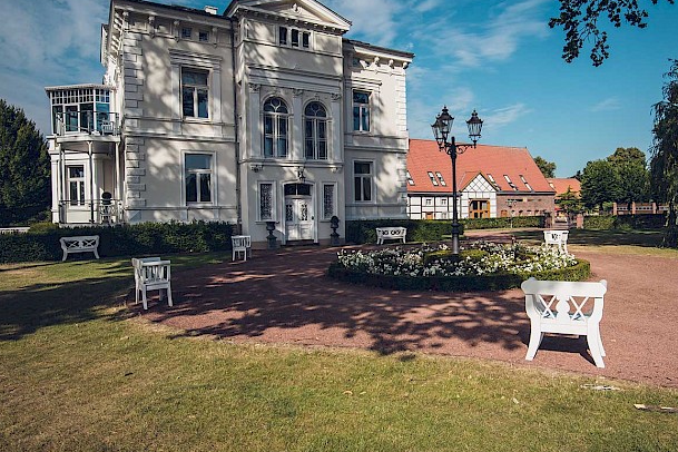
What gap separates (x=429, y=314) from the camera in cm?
797

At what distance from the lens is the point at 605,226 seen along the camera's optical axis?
4196 cm

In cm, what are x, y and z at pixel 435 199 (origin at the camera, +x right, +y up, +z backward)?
(1005, 267, -4489)

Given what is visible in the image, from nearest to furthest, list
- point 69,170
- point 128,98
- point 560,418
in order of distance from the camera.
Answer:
point 560,418 < point 128,98 < point 69,170

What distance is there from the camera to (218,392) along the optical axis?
5.08 m

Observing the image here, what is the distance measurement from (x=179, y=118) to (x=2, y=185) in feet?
101

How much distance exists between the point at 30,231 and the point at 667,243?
28510 mm

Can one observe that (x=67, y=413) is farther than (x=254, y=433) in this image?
Yes

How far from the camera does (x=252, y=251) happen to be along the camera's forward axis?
71.4 feet

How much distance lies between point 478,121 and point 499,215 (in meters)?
36.9

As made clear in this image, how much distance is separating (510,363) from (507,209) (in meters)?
45.8

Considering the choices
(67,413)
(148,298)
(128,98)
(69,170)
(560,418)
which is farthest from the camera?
(69,170)

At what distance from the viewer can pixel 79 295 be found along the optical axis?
453 inches

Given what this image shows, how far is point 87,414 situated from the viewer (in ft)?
15.7

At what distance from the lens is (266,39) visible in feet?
75.6

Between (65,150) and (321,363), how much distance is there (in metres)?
29.2

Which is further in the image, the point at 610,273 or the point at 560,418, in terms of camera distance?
the point at 610,273

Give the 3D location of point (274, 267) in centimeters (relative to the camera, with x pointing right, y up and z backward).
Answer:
(-194, -134, -1537)

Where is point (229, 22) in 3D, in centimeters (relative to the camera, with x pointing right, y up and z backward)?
(-514, 1007, -2349)

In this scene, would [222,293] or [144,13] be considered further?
[144,13]

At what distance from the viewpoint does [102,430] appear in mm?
4415

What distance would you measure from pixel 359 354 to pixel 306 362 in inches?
26.8

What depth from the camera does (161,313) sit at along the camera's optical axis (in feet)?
30.2
